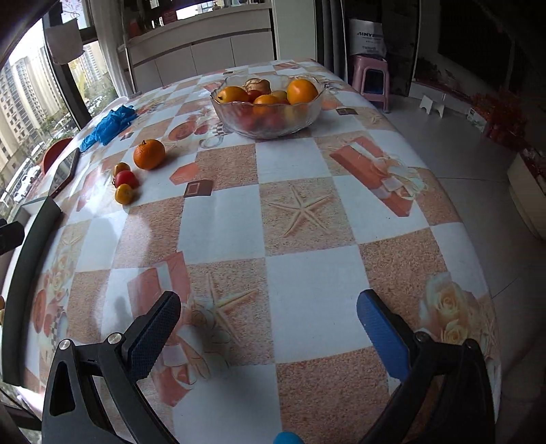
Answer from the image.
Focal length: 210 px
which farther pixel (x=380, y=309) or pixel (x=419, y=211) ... pixel (x=419, y=211)
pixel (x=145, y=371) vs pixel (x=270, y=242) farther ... pixel (x=270, y=242)
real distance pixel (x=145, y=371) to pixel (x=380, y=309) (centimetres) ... 10.8
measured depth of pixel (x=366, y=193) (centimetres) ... 15.3
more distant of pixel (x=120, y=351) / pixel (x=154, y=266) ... pixel (x=154, y=266)
